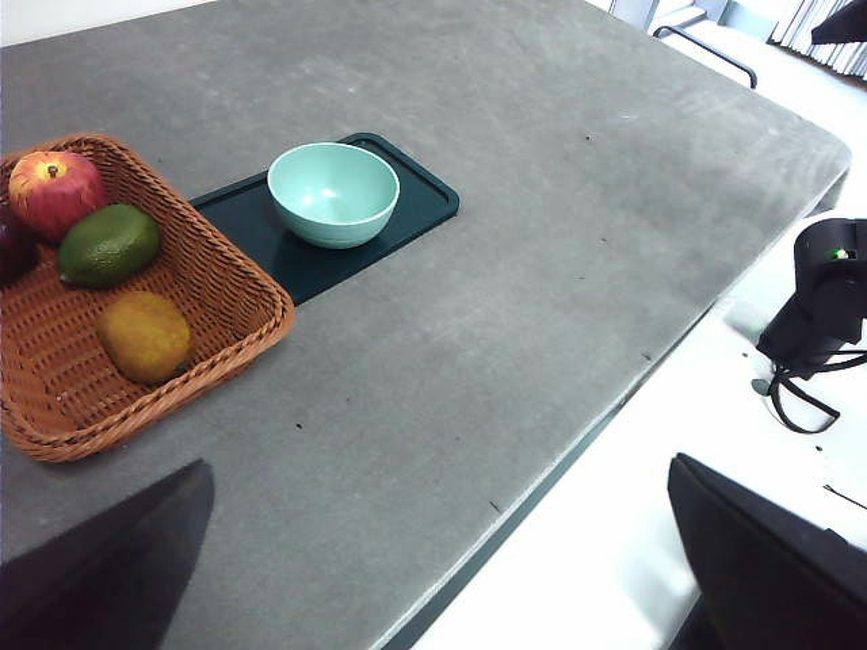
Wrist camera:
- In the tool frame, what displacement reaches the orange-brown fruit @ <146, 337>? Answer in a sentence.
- In gripper coordinates, the offset from the fingertips to the orange-brown fruit @ <146, 337> is 20.7 centimeters left, 8.7 centimeters down and 29.5 centimeters forward.
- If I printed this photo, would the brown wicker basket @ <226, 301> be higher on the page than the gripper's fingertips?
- Yes.
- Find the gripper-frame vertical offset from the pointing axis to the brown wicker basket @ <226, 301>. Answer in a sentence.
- For the arm to point straight at the brown wicker basket @ <226, 301>, its up/down shift in the tool frame is 8.3 centimeters down.
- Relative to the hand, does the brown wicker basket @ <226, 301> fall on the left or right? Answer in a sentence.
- The lateral correction needed for the brown wicker basket @ <226, 301> is to the left.
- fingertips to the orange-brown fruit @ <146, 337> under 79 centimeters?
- yes
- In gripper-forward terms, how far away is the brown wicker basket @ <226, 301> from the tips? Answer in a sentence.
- For the fingertips to be even with the brown wicker basket @ <226, 301>, the arm must advance 36.3 centimeters.
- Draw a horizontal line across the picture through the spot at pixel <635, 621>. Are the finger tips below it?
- No.
